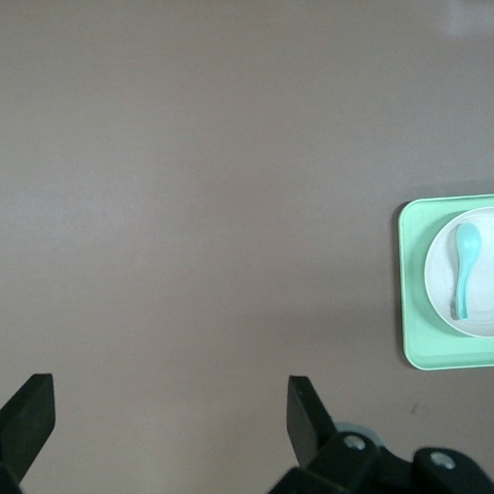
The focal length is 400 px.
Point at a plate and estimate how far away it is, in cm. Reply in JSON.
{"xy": [493, 287], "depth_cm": 61.7}
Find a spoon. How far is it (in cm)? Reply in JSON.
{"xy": [467, 236], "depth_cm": 60.7}
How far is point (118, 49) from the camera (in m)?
0.62
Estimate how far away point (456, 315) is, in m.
0.62
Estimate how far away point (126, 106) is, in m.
0.62
